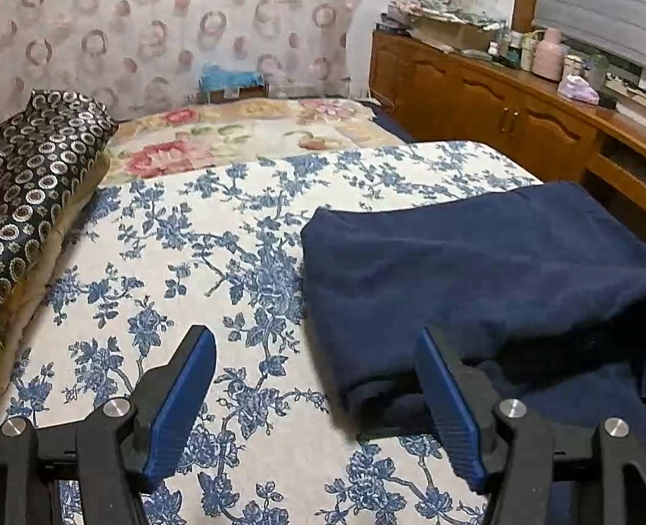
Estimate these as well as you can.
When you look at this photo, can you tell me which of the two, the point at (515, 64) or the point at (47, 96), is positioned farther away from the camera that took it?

point at (515, 64)

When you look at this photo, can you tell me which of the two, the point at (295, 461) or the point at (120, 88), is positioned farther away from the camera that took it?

point at (120, 88)

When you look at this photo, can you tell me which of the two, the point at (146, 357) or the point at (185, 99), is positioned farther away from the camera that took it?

point at (185, 99)

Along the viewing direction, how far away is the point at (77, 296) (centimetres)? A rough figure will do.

23

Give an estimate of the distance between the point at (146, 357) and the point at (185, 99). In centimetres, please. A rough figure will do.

193

